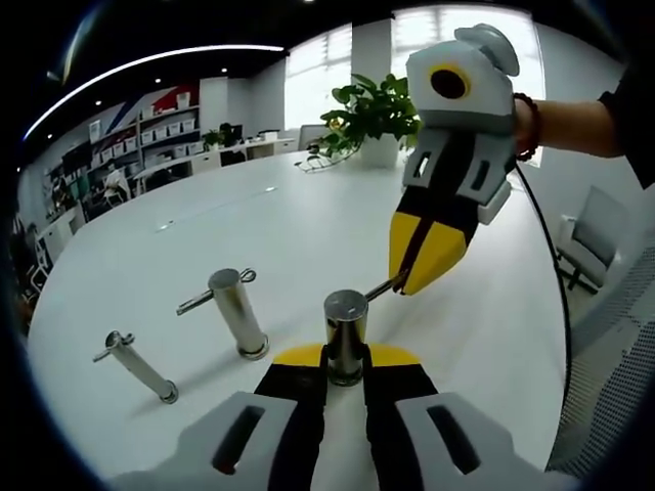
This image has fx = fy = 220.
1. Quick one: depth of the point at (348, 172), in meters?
0.642 m
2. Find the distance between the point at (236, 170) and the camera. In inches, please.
29.6 in
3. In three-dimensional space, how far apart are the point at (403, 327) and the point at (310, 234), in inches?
6.8 in
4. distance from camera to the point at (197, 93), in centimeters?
306.6 cm
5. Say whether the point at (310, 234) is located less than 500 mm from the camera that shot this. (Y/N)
Y
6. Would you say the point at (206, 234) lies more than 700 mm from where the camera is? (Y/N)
N
